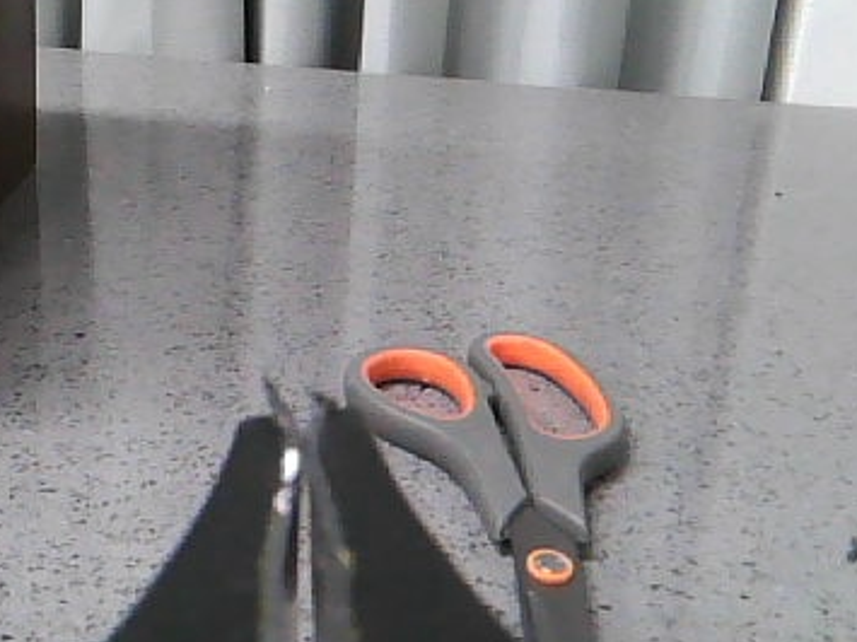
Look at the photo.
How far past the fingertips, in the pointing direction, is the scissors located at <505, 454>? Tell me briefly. Still 16.7 centimetres.
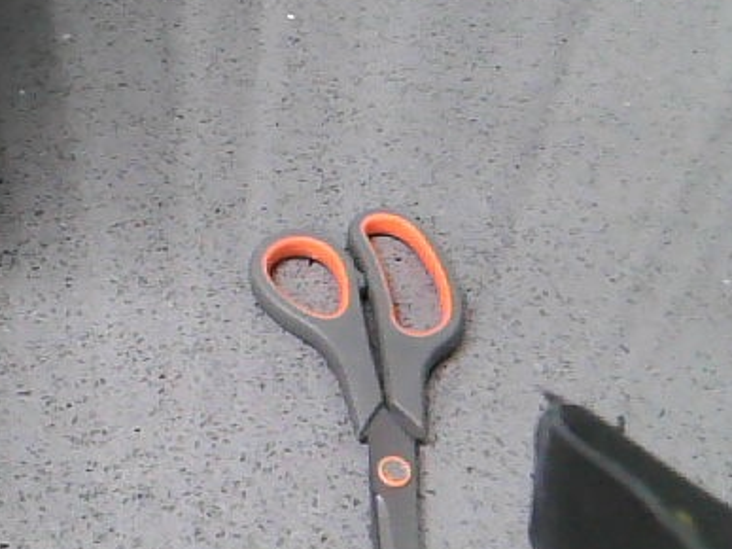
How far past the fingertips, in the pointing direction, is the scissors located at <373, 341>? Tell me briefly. Still 19.9 centimetres.
